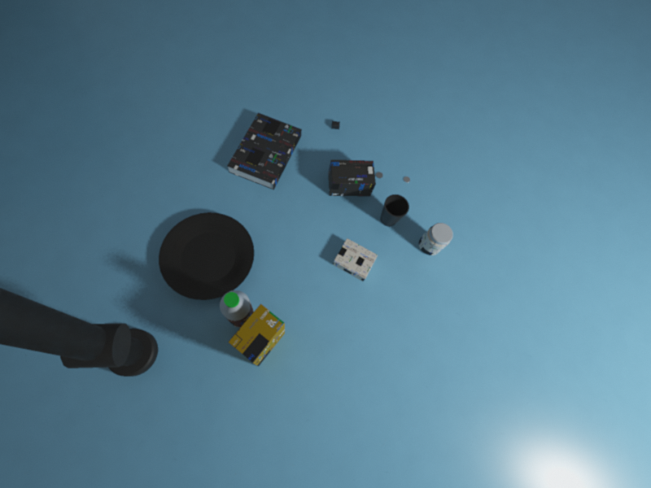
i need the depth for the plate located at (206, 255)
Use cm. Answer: 94.9 centimetres
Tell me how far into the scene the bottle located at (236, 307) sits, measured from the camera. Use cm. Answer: 76.0 centimetres
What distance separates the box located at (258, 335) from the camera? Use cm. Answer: 73.4 centimetres
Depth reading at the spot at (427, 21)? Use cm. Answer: 135.9 centimetres
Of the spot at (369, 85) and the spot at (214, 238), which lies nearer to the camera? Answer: The spot at (214, 238)
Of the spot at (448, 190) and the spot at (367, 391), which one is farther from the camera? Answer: The spot at (448, 190)
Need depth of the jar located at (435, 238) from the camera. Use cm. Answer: 93.4 centimetres
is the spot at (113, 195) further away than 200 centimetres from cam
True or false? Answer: False
